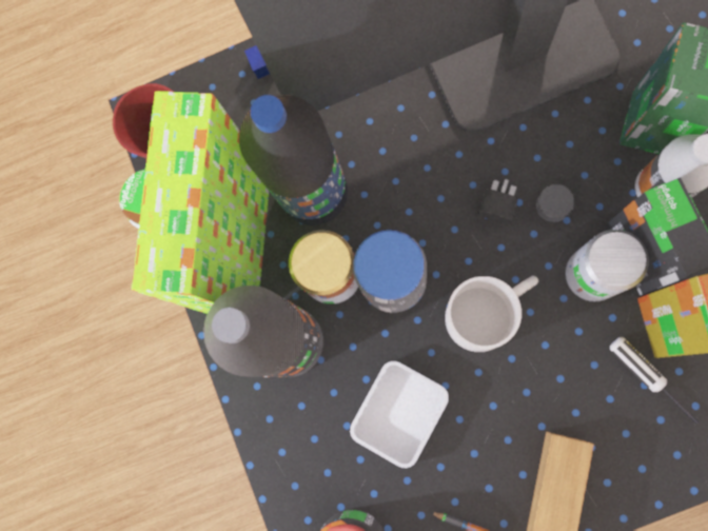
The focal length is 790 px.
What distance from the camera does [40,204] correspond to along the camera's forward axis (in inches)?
80.07

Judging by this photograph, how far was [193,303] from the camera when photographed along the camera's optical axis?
2.732 ft

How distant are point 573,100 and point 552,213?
155mm

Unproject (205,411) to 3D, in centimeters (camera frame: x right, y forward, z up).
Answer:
(-36.0, 192.2, -35.5)

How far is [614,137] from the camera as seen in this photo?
0.99m

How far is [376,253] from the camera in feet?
2.81

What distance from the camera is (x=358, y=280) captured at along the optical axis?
2.810 ft

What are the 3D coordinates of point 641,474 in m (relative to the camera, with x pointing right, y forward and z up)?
(0.334, 0.937, -0.244)

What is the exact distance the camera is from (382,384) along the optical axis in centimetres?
97.3

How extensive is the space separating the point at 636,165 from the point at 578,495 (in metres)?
0.40

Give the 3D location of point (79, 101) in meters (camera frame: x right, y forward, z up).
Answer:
(-0.721, 2.065, 0.430)

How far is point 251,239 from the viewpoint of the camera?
0.94 meters

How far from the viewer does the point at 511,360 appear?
0.97 meters

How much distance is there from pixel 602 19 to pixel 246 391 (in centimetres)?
64.5

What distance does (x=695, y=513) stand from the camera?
5.895 feet

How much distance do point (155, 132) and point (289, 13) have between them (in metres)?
0.17

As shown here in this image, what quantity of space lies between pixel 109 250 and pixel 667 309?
148.8 cm

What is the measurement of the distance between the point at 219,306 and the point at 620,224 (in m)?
0.48
